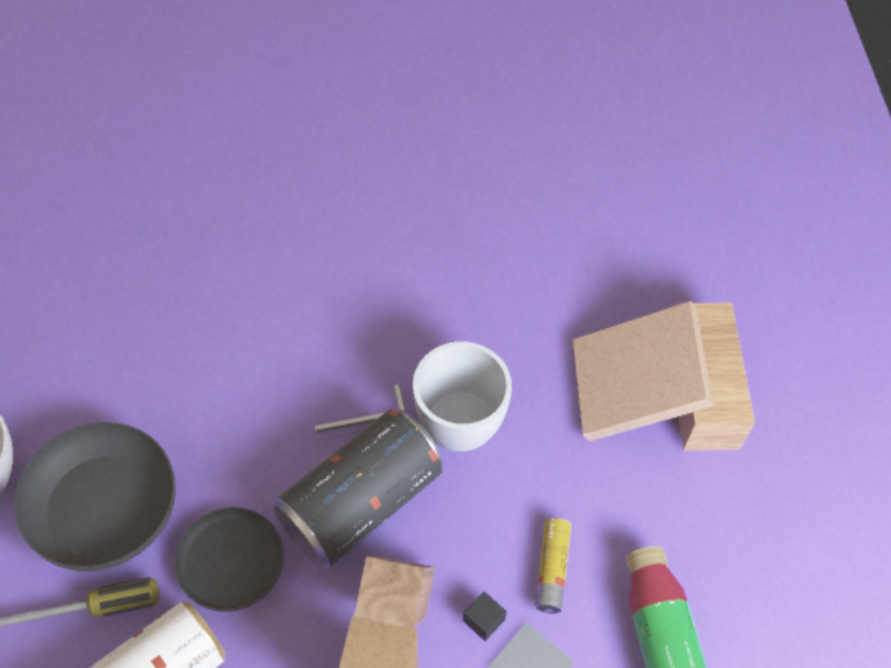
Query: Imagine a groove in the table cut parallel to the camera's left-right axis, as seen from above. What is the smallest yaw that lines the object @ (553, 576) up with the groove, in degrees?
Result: 81 degrees.
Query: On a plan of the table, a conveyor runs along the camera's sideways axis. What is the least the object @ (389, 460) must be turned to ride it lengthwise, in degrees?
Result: 42 degrees.
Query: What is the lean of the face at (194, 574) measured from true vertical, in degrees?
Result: 89 degrees.
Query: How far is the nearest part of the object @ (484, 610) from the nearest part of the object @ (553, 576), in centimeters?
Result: 2 centimeters.
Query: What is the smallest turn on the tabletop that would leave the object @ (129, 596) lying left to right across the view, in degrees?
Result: 12 degrees.
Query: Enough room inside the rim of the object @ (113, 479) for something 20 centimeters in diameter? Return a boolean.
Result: False
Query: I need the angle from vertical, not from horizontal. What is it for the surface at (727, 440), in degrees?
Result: 0 degrees.
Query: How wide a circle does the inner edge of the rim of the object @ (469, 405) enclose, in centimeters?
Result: 7 centimeters.
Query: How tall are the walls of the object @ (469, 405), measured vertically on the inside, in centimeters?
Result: 6 centimeters.
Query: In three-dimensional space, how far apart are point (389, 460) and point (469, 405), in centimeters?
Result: 12 centimeters.
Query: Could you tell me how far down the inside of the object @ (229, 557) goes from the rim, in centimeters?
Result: 1 centimeter.
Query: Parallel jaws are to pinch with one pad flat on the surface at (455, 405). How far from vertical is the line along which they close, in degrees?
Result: 0 degrees.
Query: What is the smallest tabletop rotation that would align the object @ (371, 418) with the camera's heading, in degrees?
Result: 76 degrees.
